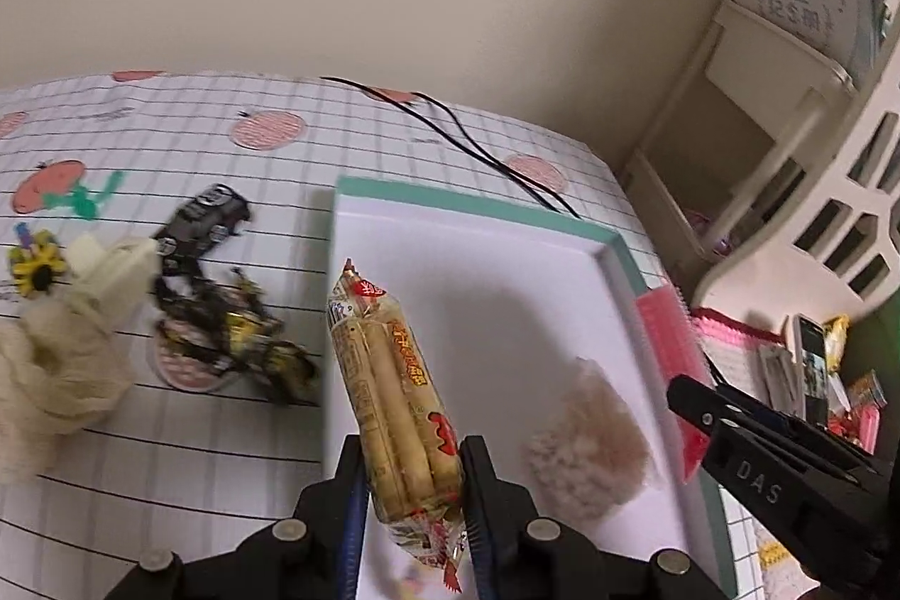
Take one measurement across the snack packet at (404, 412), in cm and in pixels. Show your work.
Physical size ≈ 2.4 cm
Opposite edges: (357, 425), (440, 403)
Size in the image = sqrt((440 - 357)^2 + (425 - 403)^2) = 86 px
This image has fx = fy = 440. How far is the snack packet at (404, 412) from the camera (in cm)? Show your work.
Depth = focal length * physical size / size in the image = 440 * 2.4 / 86 = 12.3 cm
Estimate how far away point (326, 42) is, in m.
0.405
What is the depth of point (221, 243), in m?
0.254
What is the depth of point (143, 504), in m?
0.161
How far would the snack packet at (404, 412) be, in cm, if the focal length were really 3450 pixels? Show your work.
Depth = focal length * physical size / size in the image = 3450 * 2.4 / 86 = 96.3 cm
